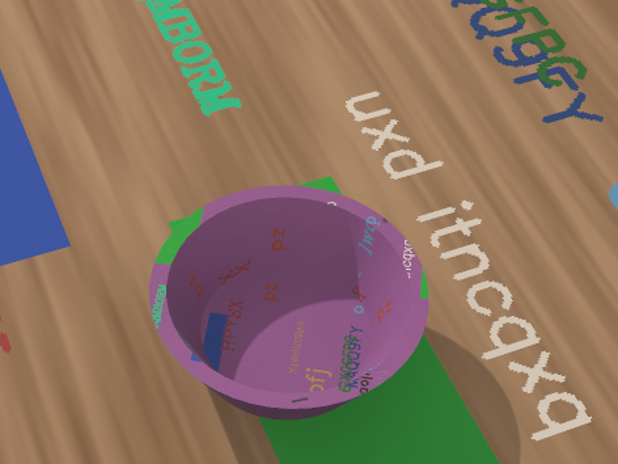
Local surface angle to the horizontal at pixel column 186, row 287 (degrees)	65
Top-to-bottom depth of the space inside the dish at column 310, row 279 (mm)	16
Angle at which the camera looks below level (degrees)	50
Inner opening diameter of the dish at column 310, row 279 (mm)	54
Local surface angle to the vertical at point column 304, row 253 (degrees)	25
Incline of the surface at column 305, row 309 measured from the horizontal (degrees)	0
